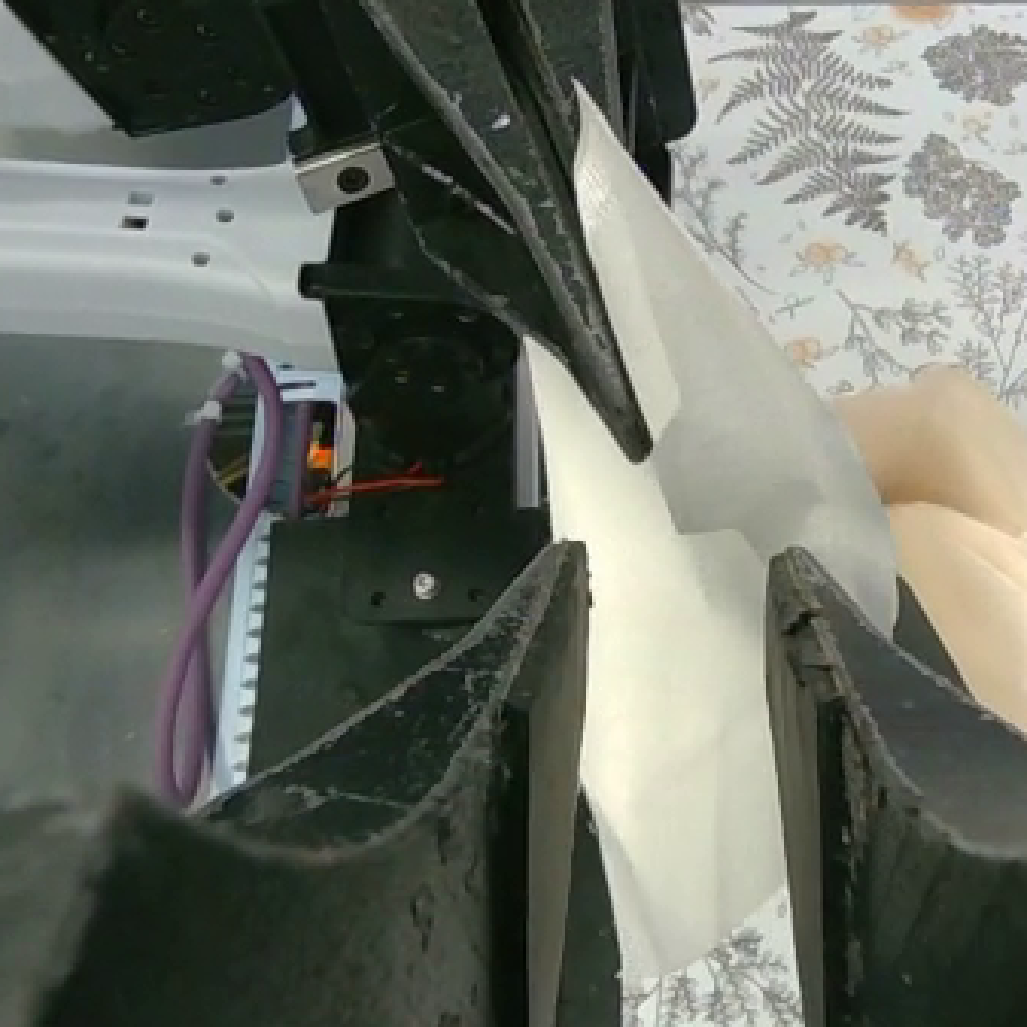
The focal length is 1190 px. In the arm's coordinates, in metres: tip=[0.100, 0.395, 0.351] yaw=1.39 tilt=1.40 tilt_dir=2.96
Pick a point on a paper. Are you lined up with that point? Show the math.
Paper: at (752, 475)
Going straight down, the gripper lands at: (668, 690)
Offset right in the picture ≈ 0.013 m
Offset up in the picture ≈ 0.029 m
Picture right, in the arm's axes = (cos(yaw), sin(yaw)) = (cos(1.39), sin(1.39)) = (0.180, 0.984)
Picture up, in the arm's axes = (-sin(yaw), cos(yaw)) = (-0.984, 0.180)
Move = offset right · picture right + offset up · picture up = 0.013 · (0.180, 0.984) + 0.029 · (-0.984, 0.180) = (-0.026, 0.018) m
Goal = tip + move = (0.100, 0.395) + (-0.026, 0.018) = (0.074, 0.413) m
Length of the move = √((-0.026)² + 0.018²) = 0.032 m
Lined up (within 0.02 m)? 0.032 ≥ 0.02, so no
